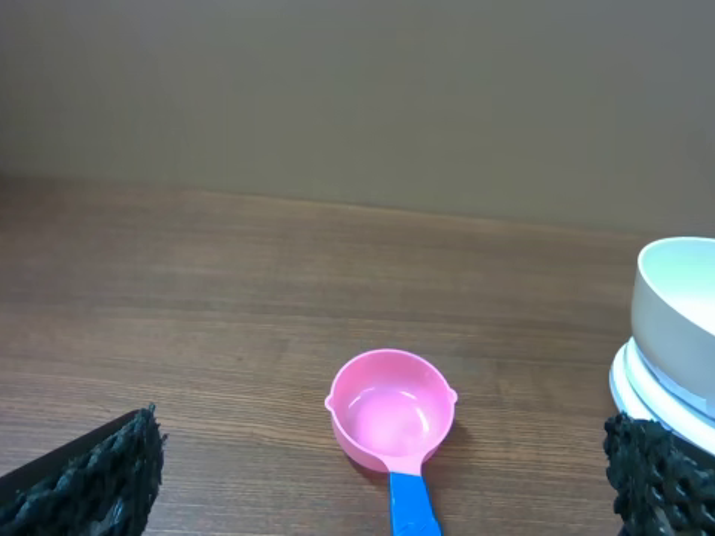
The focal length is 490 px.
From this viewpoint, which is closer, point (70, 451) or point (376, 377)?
point (70, 451)

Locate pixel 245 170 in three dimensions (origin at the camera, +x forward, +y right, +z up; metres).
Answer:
(0.626, -0.141, 0.124)

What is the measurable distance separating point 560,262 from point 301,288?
288 millimetres

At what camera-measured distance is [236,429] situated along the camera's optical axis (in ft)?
1.00

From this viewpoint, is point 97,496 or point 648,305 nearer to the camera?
point 97,496

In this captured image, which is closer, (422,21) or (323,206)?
(422,21)

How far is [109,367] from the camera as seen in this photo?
348 millimetres

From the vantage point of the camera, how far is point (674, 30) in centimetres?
48.7

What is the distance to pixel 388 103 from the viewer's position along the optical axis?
0.56 meters

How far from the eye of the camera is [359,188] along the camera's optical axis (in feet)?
2.03

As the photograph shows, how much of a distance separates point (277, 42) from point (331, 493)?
47.4cm

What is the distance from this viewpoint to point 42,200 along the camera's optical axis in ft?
1.89

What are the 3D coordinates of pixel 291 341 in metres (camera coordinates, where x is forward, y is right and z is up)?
(0.381, -0.050, -0.057)

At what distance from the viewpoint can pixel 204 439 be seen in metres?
0.30

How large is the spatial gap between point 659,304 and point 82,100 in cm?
64.5

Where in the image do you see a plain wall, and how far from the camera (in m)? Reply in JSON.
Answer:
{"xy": [396, 90], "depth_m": 0.556}

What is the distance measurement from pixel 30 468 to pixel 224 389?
0.27m

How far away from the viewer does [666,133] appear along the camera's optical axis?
53.9 cm

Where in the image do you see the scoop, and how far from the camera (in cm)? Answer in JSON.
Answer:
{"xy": [389, 420], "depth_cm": 30.7}
